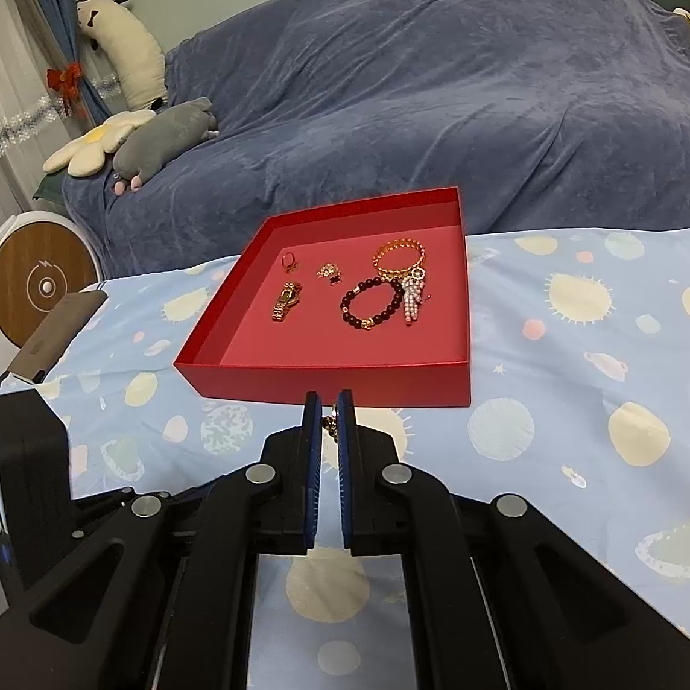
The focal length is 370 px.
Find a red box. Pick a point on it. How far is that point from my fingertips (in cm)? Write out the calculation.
Where the fingertips would meet: at (331, 407), depth ≈ 12.9 cm
Red box: at (239, 355), depth ≈ 35.6 cm
Forward = object depth - fingertip depth = 35.6 - 12.9 = 22.7 cm
Right of the fingertips ≈ -8.9 cm
Down from the fingertips ≈ 1.3 cm
Straight-line distance = sqrt(forward^2 + right^2 + down^2) = sqrt(22.7^2 + (-8.9)^2 + 1.3^2) = 24.4 cm
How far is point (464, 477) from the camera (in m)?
0.204
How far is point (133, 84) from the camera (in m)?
1.428
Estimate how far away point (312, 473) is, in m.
0.082
